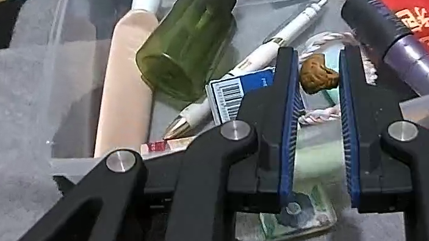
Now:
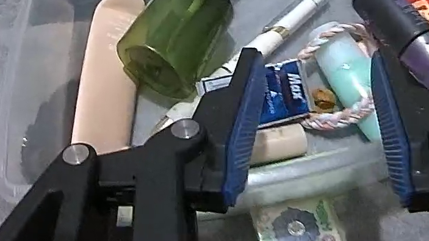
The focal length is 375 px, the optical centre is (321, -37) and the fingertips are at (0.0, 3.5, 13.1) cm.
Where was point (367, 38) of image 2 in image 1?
[355, 44]
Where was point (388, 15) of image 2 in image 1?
[371, 23]
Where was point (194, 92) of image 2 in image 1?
[204, 95]
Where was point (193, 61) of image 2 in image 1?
[202, 69]
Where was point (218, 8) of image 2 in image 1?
[223, 23]
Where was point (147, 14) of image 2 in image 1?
[161, 30]
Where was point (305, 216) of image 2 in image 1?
[301, 197]
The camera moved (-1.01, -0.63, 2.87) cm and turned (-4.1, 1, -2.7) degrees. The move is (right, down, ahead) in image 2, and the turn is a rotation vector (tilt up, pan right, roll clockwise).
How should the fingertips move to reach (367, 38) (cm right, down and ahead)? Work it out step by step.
Same point in image 1: (355, 44)
Lens distortion: small
Corrected for the turn = (355, 44) rotated by (4.1, -1, 2.7) degrees = (345, 18)
Disparity in x = 345 - 367 = -22 px
Pixels from centre = 345 - 321 = 24 px
Depth = (focal length * move right - pixels from centre * move ahead) / disparity = (375 * (-1.01) - 24 * 2.87) / (-22) = (-378.75 - 68.88) / (-22) = -447.63 / (-22) = 20.3 cm
Right of the camera = (x - centre x) * depth / focal length = (367 - 321) * 20.3 / 375 = 2.5 cm
Down from the camera = (y - centre y) * depth / focal length = (38 - (-37)) * 20.3 / 375 = 4.1 cm
Offset = (right, down, depth) - fingertips = (2.5, 4.1, 20.3) - (0.0, 3.5, 13.1) = (2.5, 0.6, 7.2) cm
Would the fingertips close on that exact spot? no
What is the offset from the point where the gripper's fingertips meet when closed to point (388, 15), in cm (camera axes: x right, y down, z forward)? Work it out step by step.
Same point in image 1: (371, 23)
Lens distortion: small
Corrected for the turn = (371, 23) rotated by (4.1, -1, 2.7) degrees = (362, -2)
Disparity in x = 362 - 388 = -26 px
Pixels from centre = 362 - 321 = 41 px
Depth = (focal length * move right - pixels from centre * move ahead) / disparity = (375 * (-1.01) - 41 * 2.87) / (-26) = (-378.75 - 117.67) / (-26) = -496.42 / (-26) = 19.1 cm
Right of the camera = (x - centre x) * depth / focal length = (388 - 321) * 19.1 / 375 = 3.4 cm
Down from the camera = (y - centre y) * depth / focal length = (15 - (-37)) * 19.1 / 375 = 2.6 cm
Offset = (right, down, depth) - fingertips = (3.4, 2.6, 19.1) - (0.0, 3.5, 13.1) = (3.4, -0.9, 6.0) cm
Would the fingertips close on that exact spot? no
